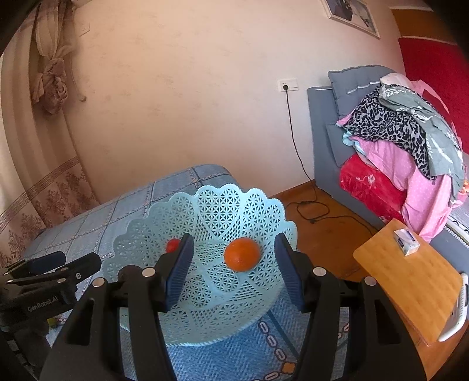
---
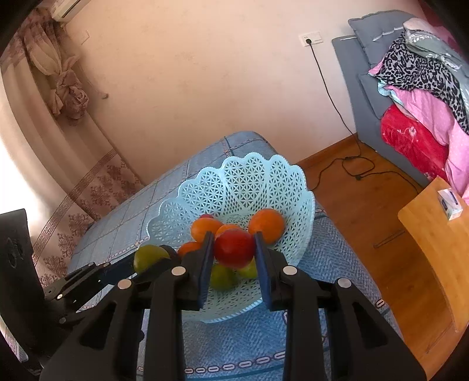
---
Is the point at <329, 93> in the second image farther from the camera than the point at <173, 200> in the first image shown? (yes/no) Yes.
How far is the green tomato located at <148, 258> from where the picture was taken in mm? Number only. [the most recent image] 134
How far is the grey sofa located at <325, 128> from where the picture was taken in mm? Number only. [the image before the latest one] 1162
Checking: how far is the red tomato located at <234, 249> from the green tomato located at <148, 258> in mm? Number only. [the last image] 80
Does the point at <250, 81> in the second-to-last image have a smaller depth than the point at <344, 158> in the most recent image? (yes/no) Yes.
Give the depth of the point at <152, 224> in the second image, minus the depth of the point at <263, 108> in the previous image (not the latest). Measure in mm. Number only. -893
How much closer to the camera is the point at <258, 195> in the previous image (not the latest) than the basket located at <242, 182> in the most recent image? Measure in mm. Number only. 37
